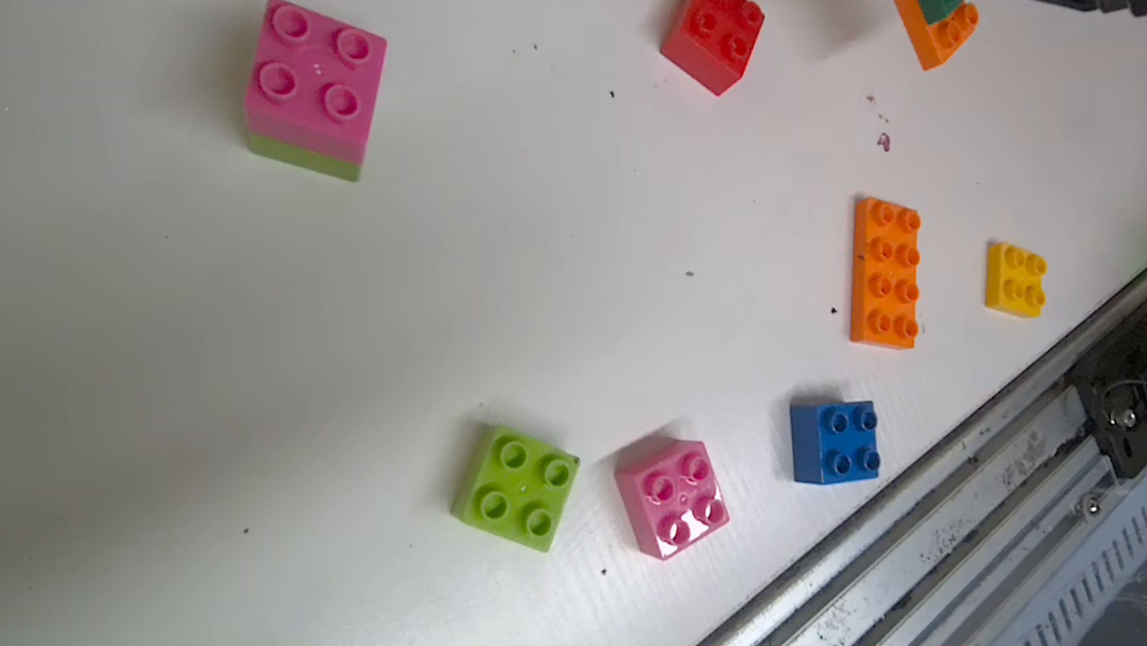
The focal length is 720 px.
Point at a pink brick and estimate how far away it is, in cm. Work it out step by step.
Position in the image: (310, 101)
Edges: (297, 146), (333, 19)
Apparent size = √((333 - 297)² + (146 - 19)²) = 132 px
Actual size ≈ 3.6 cm
Distance = focal length · actual size / apparent size = 720 · 3.6 / 132 = 19.6 cm
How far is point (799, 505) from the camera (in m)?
0.311
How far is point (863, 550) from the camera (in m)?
0.326
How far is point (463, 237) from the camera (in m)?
0.254
